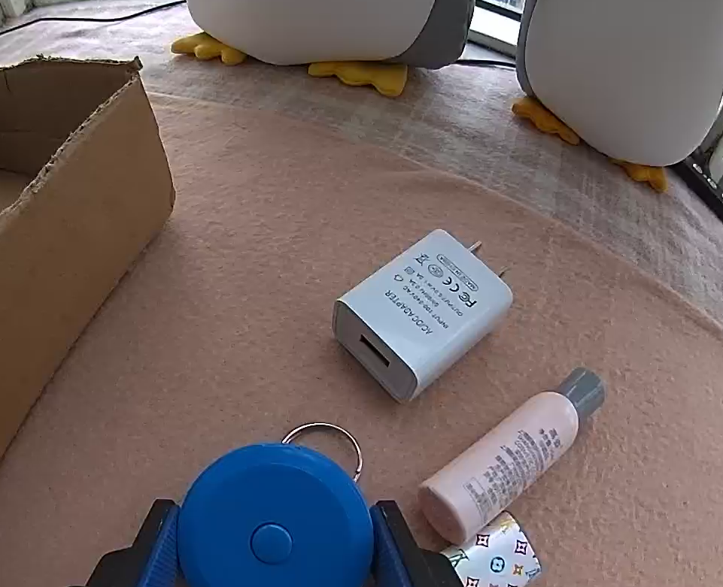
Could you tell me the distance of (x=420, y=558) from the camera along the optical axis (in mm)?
86

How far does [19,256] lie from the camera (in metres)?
0.094

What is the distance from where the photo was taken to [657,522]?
127 millimetres

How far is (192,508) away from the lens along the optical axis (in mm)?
98

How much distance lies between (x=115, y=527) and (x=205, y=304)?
0.261ft

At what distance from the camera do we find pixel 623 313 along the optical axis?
0.577 feet

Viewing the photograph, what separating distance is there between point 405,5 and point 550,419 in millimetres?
211

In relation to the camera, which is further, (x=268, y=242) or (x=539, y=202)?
(x=539, y=202)

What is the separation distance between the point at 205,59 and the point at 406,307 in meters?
0.229

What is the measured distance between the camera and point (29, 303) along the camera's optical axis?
10.3cm

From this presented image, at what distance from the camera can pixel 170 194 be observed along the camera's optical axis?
0.165 meters

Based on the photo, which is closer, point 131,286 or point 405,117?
point 131,286

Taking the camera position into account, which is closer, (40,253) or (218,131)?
(40,253)

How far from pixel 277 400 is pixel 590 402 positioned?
3.94 inches

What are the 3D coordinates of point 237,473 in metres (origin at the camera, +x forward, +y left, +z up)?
(0.102, 0.029, -0.043)

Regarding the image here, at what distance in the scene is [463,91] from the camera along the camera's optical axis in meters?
0.265

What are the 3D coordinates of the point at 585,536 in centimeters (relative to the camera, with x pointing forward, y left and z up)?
(12.2, -7.6, -7.1)

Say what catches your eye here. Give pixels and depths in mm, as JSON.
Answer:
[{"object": "white charger", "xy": [422, 313], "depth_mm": 133}, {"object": "pink bottle", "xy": [512, 455], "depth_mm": 115}, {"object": "blue tape measure", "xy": [275, 538], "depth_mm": 96}]
